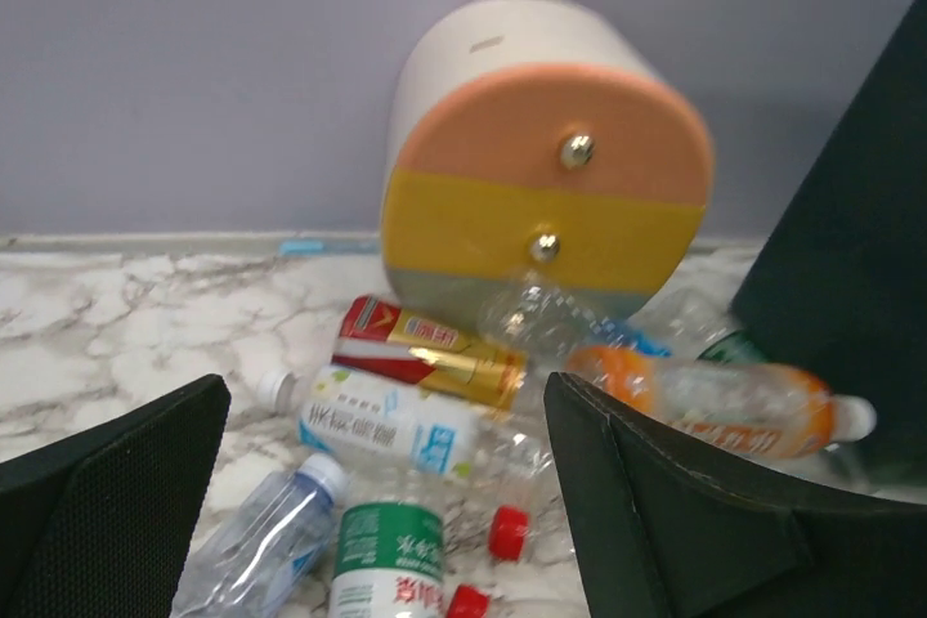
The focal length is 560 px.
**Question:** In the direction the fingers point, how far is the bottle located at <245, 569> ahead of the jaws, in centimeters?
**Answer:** ~0.8cm.

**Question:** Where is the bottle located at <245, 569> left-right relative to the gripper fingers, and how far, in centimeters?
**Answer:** Left: 8.5cm.

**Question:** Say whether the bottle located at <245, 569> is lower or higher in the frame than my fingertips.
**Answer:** Lower.

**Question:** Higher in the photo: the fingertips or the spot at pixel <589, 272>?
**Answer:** The spot at pixel <589, 272>.

